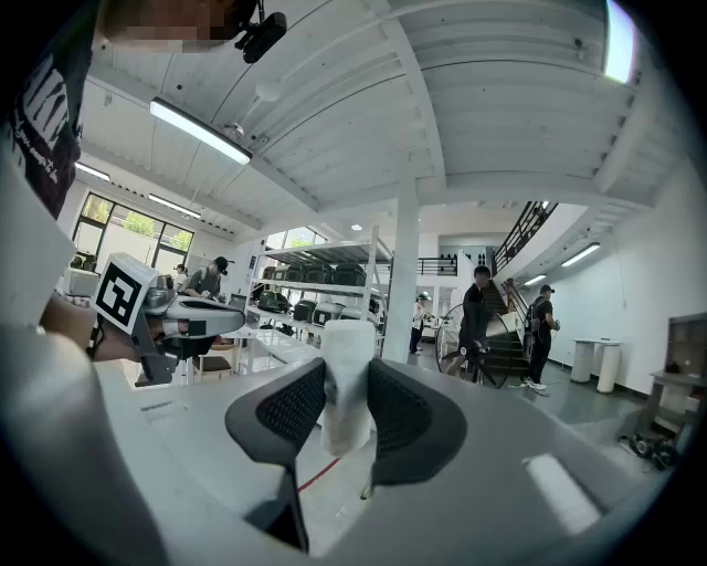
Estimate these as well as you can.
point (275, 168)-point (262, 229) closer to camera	point (275, 168)
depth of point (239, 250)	15 feet
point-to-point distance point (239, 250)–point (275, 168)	13 feet
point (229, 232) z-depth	14 feet
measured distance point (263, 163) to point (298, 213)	4 feet
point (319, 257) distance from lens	7 feet
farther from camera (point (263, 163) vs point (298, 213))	point (298, 213)
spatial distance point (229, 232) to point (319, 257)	14 feet
